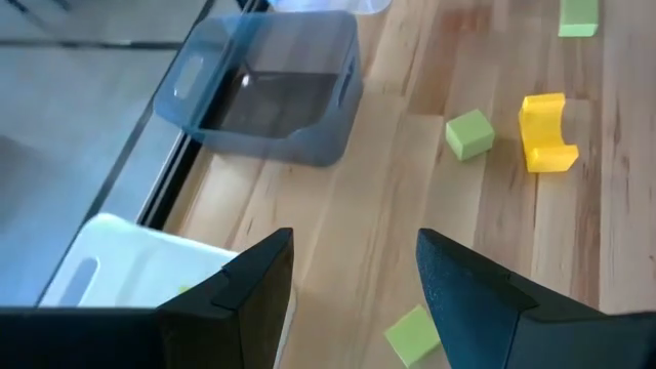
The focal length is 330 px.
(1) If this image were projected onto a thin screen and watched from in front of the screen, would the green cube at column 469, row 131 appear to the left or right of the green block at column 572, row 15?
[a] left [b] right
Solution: [a]
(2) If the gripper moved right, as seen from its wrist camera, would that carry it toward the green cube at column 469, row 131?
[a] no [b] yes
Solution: [b]
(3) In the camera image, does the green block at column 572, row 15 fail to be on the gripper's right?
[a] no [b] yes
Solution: [a]
